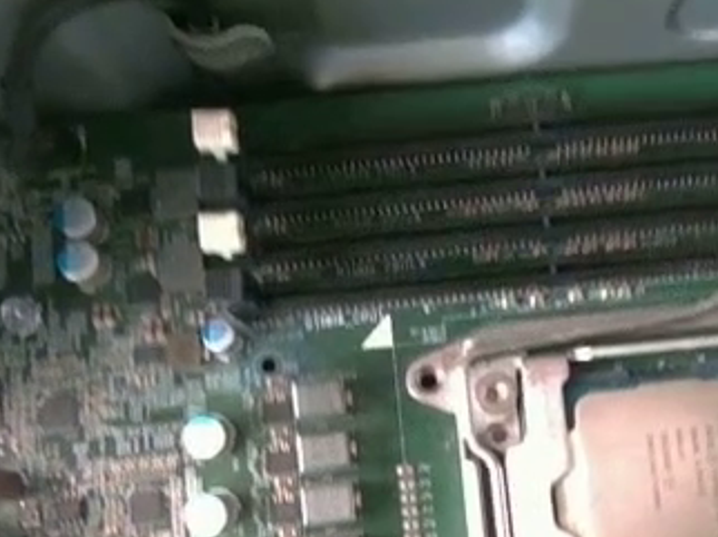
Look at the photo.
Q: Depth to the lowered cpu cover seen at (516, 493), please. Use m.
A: 0.166 metres.
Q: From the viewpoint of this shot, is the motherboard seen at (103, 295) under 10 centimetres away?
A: No.
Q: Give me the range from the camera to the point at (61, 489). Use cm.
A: 18.2 centimetres.
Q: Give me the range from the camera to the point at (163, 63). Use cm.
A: 18.6 centimetres.
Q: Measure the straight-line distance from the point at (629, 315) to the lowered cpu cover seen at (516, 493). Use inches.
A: 1.7 inches.
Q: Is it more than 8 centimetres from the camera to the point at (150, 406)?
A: Yes.
